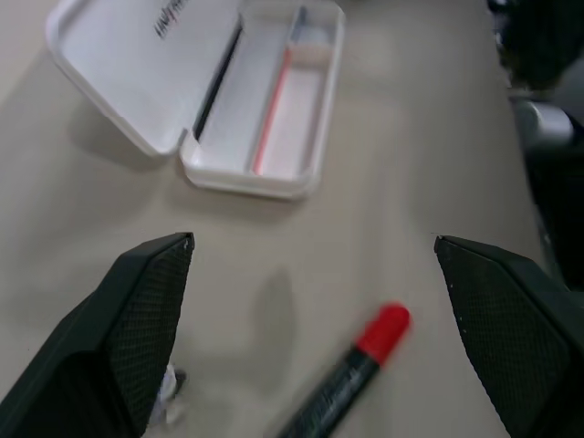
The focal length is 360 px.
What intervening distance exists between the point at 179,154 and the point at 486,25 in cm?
28.8

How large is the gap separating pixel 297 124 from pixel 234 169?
5.6cm

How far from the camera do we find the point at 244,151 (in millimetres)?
242

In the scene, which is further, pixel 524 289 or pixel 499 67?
pixel 499 67

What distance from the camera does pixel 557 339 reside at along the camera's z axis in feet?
0.192

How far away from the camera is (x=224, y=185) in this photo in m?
0.232

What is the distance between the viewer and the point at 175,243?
9.1cm

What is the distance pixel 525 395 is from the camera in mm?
65

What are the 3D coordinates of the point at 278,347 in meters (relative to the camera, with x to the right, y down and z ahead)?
(-0.007, 0.065, 0.185)

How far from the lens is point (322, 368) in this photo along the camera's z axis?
0.588 ft

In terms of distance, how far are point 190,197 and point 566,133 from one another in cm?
42.5

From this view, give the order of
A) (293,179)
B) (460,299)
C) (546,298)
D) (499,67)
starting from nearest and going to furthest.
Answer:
(546,298) < (460,299) < (293,179) < (499,67)

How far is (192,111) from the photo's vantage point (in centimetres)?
25.5

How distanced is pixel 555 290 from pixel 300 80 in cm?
24.4

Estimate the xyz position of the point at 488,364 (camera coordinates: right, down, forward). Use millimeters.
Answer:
(42, 31, 76)

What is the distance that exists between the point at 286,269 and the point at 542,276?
146mm

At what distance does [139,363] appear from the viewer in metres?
0.067

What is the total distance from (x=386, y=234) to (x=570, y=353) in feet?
0.519

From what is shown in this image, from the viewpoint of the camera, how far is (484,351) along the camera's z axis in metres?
0.078

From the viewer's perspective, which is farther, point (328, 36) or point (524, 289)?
point (328, 36)

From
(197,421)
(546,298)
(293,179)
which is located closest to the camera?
(546,298)

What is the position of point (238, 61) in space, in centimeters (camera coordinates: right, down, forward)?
(-4.2, -12.8, 28.8)
